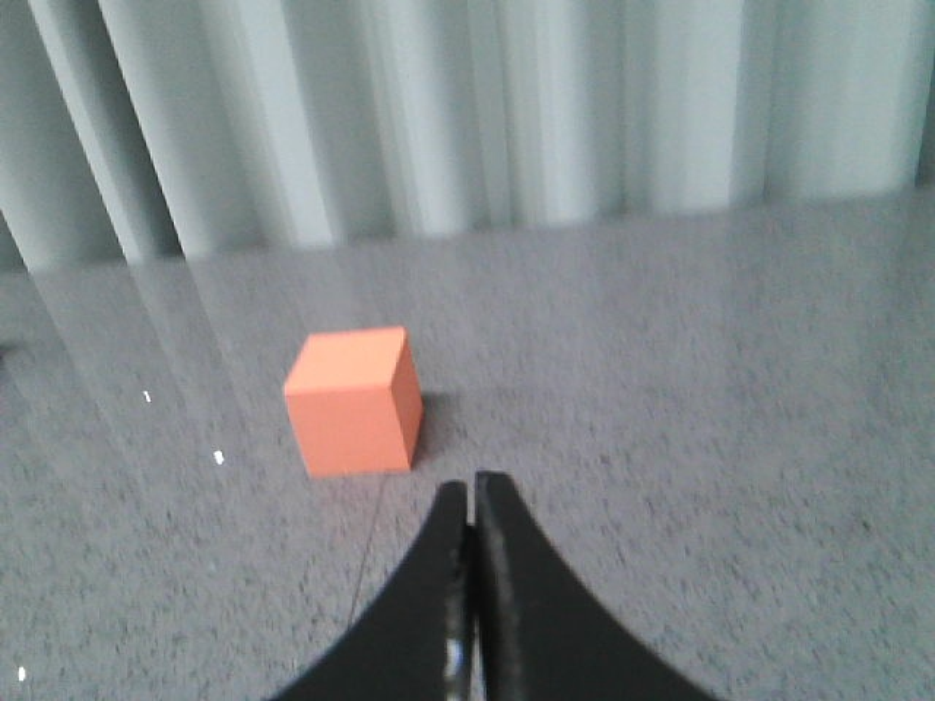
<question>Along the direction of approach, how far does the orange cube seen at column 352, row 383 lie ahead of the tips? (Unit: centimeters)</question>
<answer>about 25.4 centimeters</answer>
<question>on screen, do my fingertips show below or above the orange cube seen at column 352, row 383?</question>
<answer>below</answer>
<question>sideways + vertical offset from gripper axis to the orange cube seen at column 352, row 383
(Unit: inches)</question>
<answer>left 2.5 inches, down 3.5 inches</answer>
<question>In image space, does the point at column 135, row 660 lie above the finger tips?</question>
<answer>no</answer>
